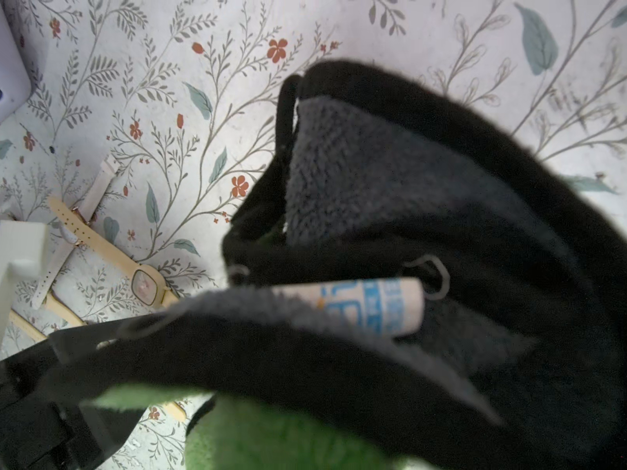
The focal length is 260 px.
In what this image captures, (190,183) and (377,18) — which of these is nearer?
(377,18)

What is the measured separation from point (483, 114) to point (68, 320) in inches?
16.92

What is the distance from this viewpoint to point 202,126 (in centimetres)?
20.3

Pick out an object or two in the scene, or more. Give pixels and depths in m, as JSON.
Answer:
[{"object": "watch", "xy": [146, 284], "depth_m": 0.247}]

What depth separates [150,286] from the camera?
246mm

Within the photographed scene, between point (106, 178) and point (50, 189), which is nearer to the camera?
point (106, 178)

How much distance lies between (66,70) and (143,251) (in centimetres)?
16.3

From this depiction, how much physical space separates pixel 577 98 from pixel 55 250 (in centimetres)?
44.7

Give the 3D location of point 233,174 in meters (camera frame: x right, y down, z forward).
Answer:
(-0.061, -0.043, 0.202)

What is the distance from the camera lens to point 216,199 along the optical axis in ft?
0.692

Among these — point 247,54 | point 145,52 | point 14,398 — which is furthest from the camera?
point 145,52

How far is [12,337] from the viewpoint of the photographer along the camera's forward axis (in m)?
0.350

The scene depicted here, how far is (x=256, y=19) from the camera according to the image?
0.574 ft

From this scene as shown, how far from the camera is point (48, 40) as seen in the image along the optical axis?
23.6 centimetres

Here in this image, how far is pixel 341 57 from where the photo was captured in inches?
6.43

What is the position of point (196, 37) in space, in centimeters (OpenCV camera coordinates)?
(-8.5, -13.4, 19.1)

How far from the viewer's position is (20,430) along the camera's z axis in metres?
0.134

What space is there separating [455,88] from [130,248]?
288mm
